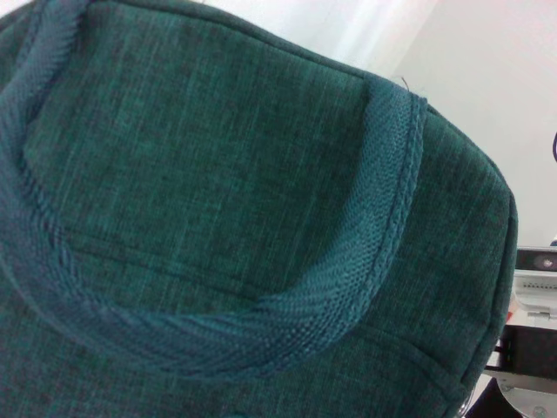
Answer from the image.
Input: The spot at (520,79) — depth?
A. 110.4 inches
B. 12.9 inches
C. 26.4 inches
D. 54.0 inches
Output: D.
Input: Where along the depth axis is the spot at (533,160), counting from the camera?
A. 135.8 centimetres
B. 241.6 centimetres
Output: A.
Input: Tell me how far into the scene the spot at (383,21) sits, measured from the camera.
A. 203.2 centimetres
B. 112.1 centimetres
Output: B.
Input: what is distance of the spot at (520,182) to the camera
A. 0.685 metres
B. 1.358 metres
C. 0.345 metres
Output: B.
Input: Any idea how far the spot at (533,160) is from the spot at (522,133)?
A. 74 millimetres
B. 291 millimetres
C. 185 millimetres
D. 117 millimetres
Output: A.
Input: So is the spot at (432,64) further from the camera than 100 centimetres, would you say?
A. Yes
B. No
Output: A.
